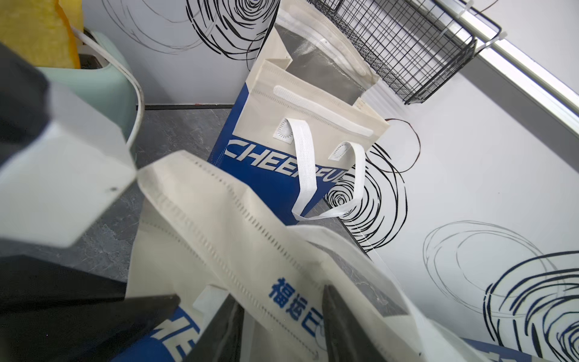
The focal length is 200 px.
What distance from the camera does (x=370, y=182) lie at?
526 mm

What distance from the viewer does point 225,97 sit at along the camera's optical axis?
24.77 inches

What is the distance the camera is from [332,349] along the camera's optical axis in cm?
7.7

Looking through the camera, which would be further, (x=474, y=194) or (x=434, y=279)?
(x=434, y=279)

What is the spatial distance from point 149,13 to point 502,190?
2.373ft

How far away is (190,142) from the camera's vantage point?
0.44 metres

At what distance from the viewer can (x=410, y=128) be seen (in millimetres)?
444

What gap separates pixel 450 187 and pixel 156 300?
52.5 centimetres

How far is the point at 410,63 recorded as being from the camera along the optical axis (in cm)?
37.9

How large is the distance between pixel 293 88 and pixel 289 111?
0.02 metres

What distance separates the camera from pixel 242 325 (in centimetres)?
8.8

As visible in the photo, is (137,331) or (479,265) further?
(479,265)

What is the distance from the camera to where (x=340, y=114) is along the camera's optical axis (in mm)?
235

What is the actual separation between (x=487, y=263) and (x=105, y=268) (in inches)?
26.19

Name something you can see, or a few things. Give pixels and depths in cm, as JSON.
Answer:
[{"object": "opened bag", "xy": [313, 126], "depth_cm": 23.6}]

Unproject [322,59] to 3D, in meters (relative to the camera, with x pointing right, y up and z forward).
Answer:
(0.060, 0.173, 0.312)

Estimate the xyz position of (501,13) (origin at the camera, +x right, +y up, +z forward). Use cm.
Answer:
(35.0, 24.9, 32.4)

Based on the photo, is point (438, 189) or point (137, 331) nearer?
point (137, 331)
